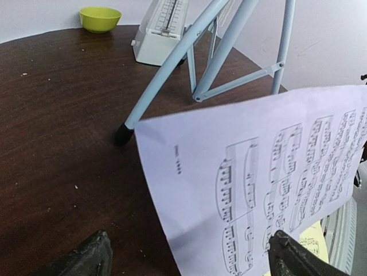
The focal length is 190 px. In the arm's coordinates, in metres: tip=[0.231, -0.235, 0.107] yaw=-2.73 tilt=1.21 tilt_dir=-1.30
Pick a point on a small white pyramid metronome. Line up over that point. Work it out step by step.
Small white pyramid metronome: pixel (157, 31)
Spot straight below the gripper: (153, 264)
Error right in the picture ~ -0.066 m, ignoring height (the point only appears right of the landing spot because of the viewpoint)
Error up in the picture ~ 0.374 m
Picture right, in the arm's axes = (cos(yaw), sin(yaw)) = (cos(-2.73), sin(-2.73)) = (-0.916, -0.400)
Picture up, in the arm's axes = (-sin(yaw), cos(yaw)) = (0.400, -0.916)
Move = error right * picture right + error up * picture up = -0.066 * (-0.916, -0.400) + 0.374 * (0.400, -0.916) = (0.210, -0.316) m
New position = tip + move = (0.231, -0.235) + (0.210, -0.316) = (0.441, -0.551) m
Distance to move = sqrt(0.210**2 + (-0.316)**2) = 0.379 m
Lined up already (within 0.02 m)? 0.379 >= 0.02, so no
